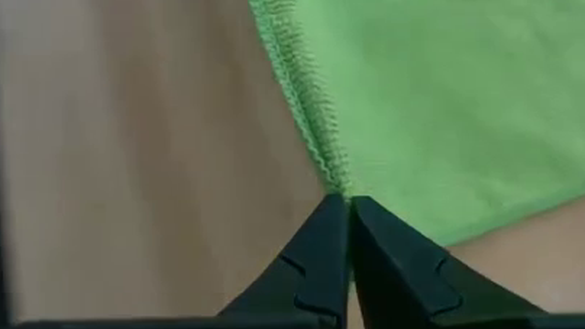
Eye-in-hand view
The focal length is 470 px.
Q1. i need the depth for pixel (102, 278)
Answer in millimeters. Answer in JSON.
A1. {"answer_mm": 228}

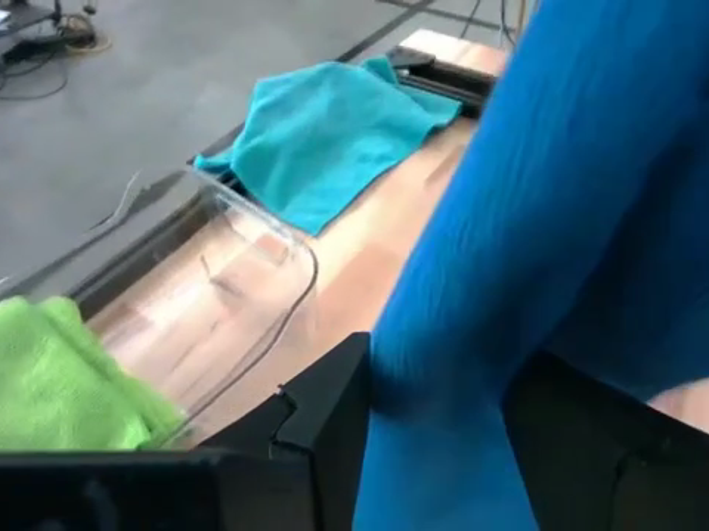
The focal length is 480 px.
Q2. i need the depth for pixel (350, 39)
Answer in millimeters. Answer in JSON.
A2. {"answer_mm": 2627}

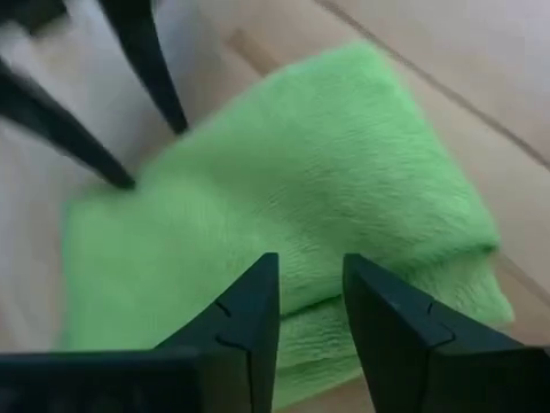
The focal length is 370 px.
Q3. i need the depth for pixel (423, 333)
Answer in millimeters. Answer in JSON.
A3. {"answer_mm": 63}

